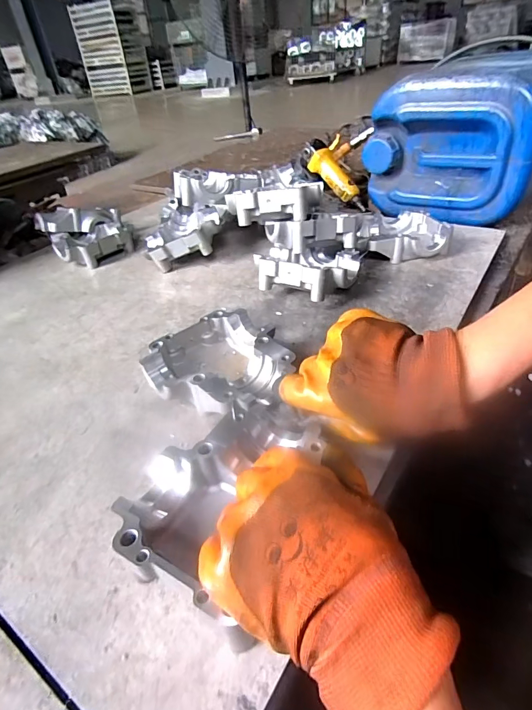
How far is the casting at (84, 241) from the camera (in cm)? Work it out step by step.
Endpoints: (35, 227), (133, 232)
True size: about 19.1 cm
Size in pixels = sqrt((133 - 35)^2 + (232 - 227)^2) = 98 px
Focal length: about 400 px
Depth = focal length * true size / size in pixels = 400 * 19.1 / 98 = 78.0 cm
